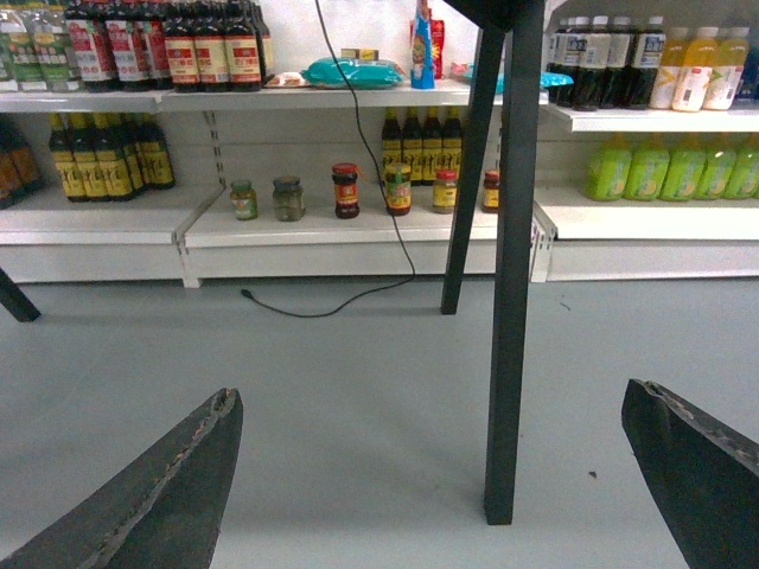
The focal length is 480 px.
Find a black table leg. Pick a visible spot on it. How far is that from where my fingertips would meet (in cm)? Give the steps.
Where the fingertips would meet: at (429, 401), depth ≈ 10.1 cm
Black table leg: at (523, 42), depth ≈ 52.2 cm
Ahead = object depth − fingertip depth = 52.2 − 10.1 = 42.1 cm
Right of the fingertips ≈ 14.1 cm
Down from the fingertips ≈ -29.9 cm
Total distance = √(ahead² + right² + down²) = √(42.1² + 14.1² + (-29.9)²) = 53.5 cm
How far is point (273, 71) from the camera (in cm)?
126.7
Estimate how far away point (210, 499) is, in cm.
8.6
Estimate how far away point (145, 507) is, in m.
0.067
